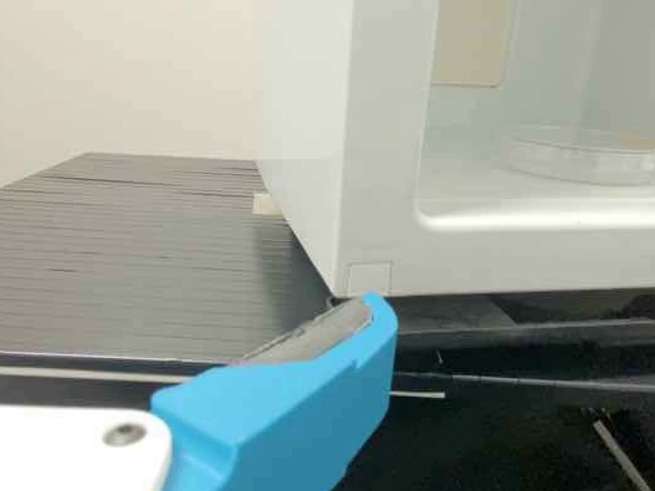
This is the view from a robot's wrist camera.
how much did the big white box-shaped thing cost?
can't tell its price from a photo.

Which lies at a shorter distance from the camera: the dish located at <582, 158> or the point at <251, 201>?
The dish located at <582, 158>

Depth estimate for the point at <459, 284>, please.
23.8 cm

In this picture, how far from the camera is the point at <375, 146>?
21.1 cm

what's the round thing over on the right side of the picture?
a clear, shallow round dish

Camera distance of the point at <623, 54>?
47.9 cm

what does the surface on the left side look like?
it's a dark grey surface with thin lines running across it.

